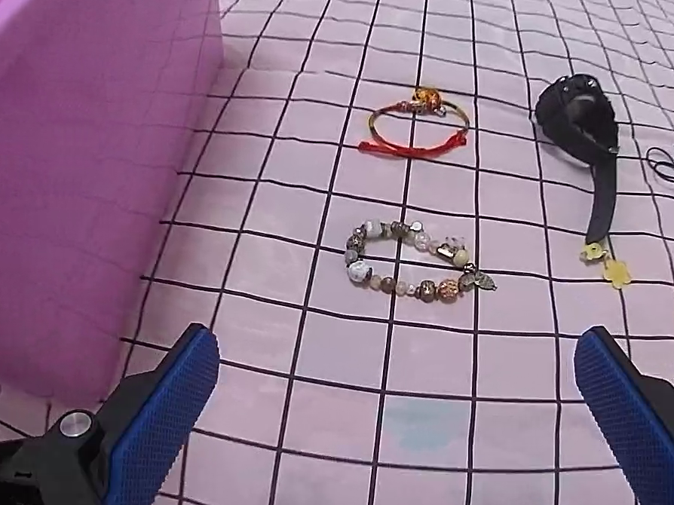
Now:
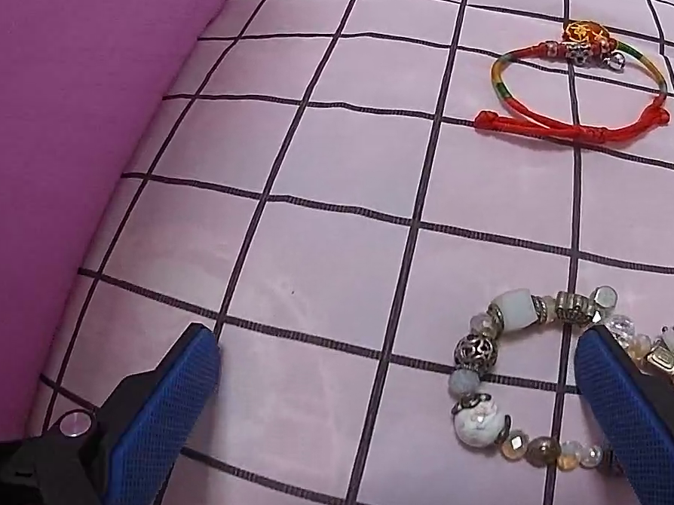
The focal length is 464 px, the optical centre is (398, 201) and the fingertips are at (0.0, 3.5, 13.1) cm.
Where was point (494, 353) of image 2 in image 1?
[363, 245]
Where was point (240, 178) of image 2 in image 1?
[244, 174]
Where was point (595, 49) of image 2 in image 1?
[429, 105]
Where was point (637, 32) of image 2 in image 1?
[460, 91]
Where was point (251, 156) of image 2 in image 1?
[248, 163]
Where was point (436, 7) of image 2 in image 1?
[342, 81]
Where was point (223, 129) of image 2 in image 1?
[230, 149]
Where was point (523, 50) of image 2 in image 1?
[388, 107]
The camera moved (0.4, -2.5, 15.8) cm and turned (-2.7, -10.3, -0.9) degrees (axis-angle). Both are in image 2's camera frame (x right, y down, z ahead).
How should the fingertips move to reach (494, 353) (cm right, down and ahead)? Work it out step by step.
Same point in image 1: (363, 245)
Lens distortion: small
Without the rotation = (363, 245) rotated by (2.7, 10.3, 0.9) degrees = (446, 223)
Parallax in y = 223 - 353 = -130 px
Pixels from centre = 223 - 201 = 22 px
Depth = (focal length * move down - pixels from centre * move ahead) / parallax = (464 * (-2.5) - 22 * 15.8) / (-130) = (-1160 - 347.6) / (-130) = -1507.6 / (-130) = 11.6 cm
Right of the camera: about 2.5 cm
Down from the camera: about 4.0 cm
From the fingertips = (right, down, depth) - fingertips = (2.5, 4.0, 11.6) - (0.0, 3.5, 13.1) = (2.5, 0.5, -1.5) cm
Would closing now pinch that exact spot? maybe
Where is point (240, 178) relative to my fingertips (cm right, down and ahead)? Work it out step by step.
Same point in image 1: (244, 174)
Lens distortion: small
Without the rotation = (244, 174) rotated by (2.7, 10.3, 0.9) degrees = (332, 152)
Parallax in x = 332 - 240 = 92 px
Pixels from centre = 332 - 398 = -66 px
Depth = (focal length * move right - pixels from centre * move ahead) / parallax = (464 * 0.4 - (-66) * 15.8) / 92 = (185.6 - (-1042.8)) / 92 = 1228.4 / 92 = 13.4 cm
Right of the camera: about -4.8 cm
Down from the camera: about -0.7 cm
From the fingertips = (right, down, depth) - fingertips = (-4.8, -0.7, 13.4) - (0.0, 3.5, 13.1) = (-4.8, -4.2, 0.3) cm
Would closing now pinch that exact spot? no
